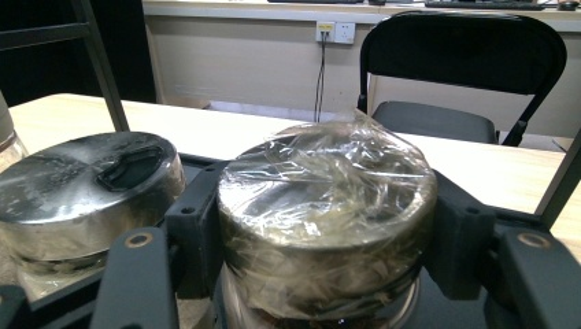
Which of the black chair @ (465, 62) or the metal-lidded jar @ (85, 185) is the shorter distance from the camera?
the metal-lidded jar
How far is the spot at pixel (93, 177) from me, looking through this camera? A rough figure will do. Don't use digits.
ten centimetres
Which is nearer to us in this shot, the spot at pixel (69, 198) or the spot at pixel (121, 251)?
the spot at pixel (121, 251)
If I'm looking through this camera, how far away is the spot at pixel (29, 243)? A rough figure will do. Don't use digits.
eight centimetres
Kindly provide the distance between the black chair @ (465, 62) and the metal-lidded jar @ (85, 185). A rough figure will do. Don't use digits.
eighty-seven centimetres
Depth estimate for the spot at pixel (472, 273), please. A rough figure will do. Don't use digits.
seven centimetres
Which sits closer to the camera, the spot at pixel (251, 43) or the spot at pixel (535, 222), in this frame?
the spot at pixel (535, 222)
